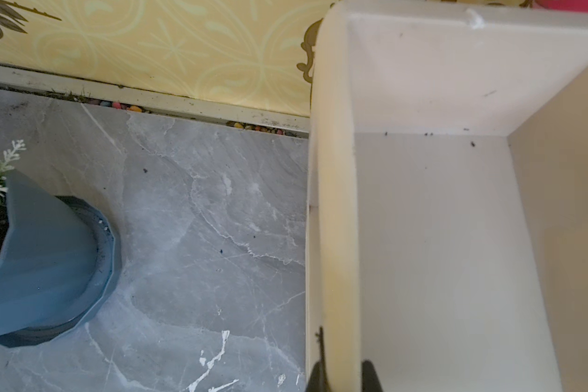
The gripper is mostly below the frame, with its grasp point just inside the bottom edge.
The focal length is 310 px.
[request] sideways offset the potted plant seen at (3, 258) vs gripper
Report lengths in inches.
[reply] left by 8
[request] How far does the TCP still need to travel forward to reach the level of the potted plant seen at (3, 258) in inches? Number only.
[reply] 4
